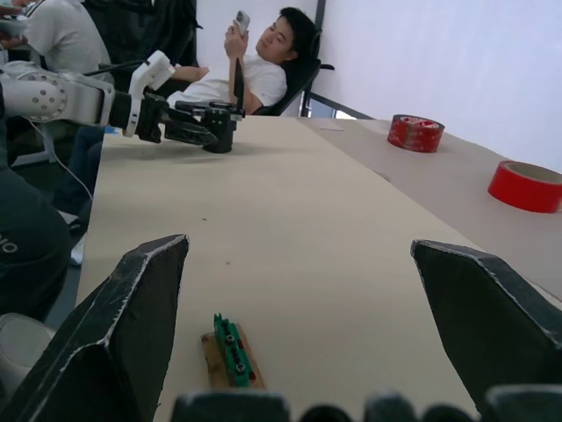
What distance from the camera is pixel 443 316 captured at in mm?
90

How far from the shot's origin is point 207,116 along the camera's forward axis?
503 mm

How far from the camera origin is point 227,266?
28.8 centimetres

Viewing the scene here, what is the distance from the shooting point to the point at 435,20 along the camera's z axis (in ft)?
3.356

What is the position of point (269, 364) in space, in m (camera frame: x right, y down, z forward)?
(-0.008, 0.094, 0.208)

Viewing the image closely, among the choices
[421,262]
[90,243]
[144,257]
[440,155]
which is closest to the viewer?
[144,257]

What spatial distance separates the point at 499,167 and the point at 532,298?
0.551 meters

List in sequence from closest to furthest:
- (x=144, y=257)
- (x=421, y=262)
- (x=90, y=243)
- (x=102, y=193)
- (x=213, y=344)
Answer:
(x=144, y=257), (x=421, y=262), (x=213, y=344), (x=90, y=243), (x=102, y=193)

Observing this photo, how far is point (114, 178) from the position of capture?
0.410m

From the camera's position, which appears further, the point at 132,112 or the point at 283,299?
the point at 132,112

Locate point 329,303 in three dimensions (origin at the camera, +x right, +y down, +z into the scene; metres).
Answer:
(0.036, 0.072, 0.264)

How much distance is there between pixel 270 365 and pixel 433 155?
1.957ft

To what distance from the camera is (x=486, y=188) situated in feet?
1.798

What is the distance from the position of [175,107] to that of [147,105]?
4.6 cm

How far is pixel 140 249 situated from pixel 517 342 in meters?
0.082

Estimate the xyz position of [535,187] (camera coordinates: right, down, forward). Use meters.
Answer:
(0.354, -0.030, 0.480)

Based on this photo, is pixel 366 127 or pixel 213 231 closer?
pixel 213 231

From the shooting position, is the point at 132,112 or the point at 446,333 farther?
the point at 132,112

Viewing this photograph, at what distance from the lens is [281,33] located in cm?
146.8

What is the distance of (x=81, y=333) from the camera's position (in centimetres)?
5.8

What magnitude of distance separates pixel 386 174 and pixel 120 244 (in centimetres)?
40.3

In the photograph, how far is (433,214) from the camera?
435 mm

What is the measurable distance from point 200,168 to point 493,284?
0.434 m
